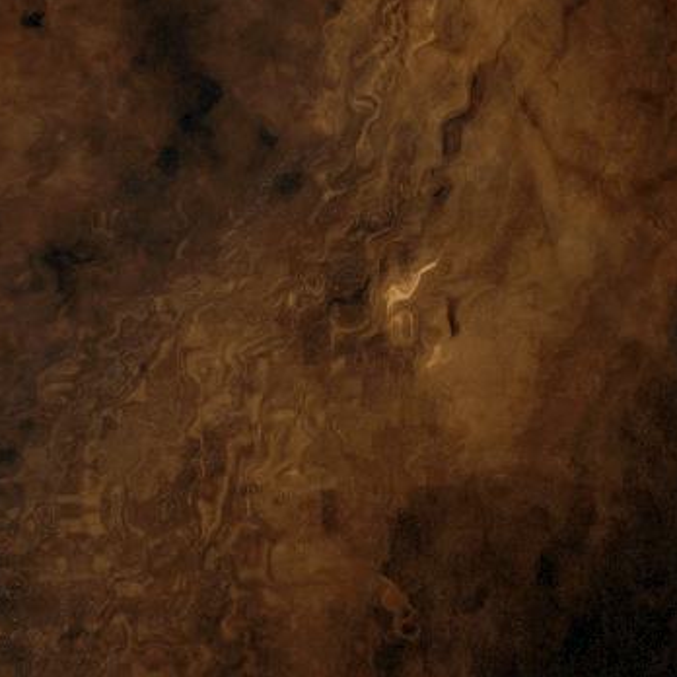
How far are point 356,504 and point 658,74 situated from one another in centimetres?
257

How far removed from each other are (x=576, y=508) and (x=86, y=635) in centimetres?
253

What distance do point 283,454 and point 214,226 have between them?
8.21ft

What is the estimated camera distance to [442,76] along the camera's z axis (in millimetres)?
4048

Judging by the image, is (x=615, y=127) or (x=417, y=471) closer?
(x=615, y=127)

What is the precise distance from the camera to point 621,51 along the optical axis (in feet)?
8.73

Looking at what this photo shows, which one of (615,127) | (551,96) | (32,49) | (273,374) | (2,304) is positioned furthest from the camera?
(2,304)

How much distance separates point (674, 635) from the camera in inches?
89.8

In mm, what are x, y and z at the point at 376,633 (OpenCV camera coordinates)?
(197, 1259, 2954)

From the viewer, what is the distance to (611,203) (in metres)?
3.08

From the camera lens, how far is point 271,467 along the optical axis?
376cm

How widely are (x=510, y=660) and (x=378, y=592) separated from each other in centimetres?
69

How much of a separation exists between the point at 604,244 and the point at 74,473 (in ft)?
11.9

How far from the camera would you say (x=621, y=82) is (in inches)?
108

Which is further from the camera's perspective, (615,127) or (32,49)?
(32,49)

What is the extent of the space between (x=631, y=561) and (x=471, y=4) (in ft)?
10.2

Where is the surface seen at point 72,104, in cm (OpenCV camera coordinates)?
(-193, -177, 483)

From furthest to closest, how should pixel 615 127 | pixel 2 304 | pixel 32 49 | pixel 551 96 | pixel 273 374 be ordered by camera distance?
pixel 2 304 → pixel 32 49 → pixel 273 374 → pixel 551 96 → pixel 615 127

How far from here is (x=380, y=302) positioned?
4115 mm

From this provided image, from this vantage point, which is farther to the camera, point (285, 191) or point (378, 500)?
point (285, 191)

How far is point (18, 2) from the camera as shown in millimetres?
4341

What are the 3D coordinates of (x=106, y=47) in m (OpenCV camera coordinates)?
(-1.68, -2.16, 4.68)

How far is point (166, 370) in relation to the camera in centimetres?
473
